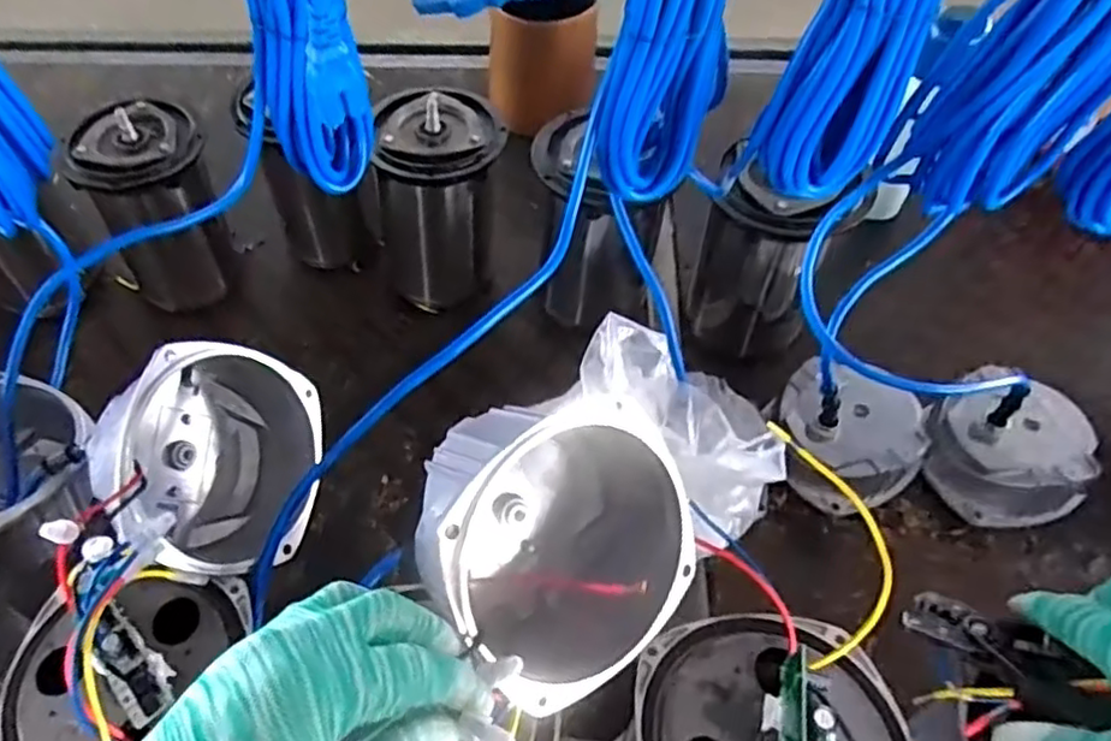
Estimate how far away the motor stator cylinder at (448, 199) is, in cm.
81.5
